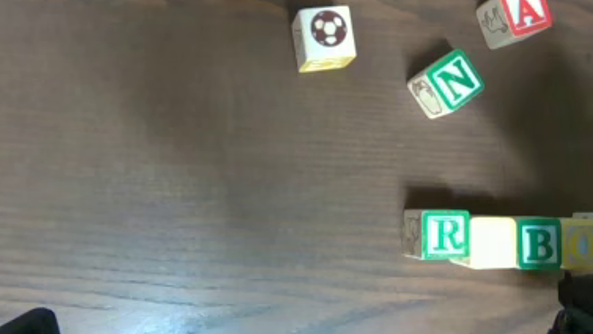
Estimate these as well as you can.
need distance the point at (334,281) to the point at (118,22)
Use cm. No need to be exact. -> 20 centimetres
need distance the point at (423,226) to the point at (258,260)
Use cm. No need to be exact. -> 10 centimetres
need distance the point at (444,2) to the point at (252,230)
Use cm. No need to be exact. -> 20 centimetres
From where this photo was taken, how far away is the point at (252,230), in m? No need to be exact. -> 0.31 metres
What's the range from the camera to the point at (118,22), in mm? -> 306 millimetres
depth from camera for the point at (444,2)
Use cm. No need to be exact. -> 34 centimetres
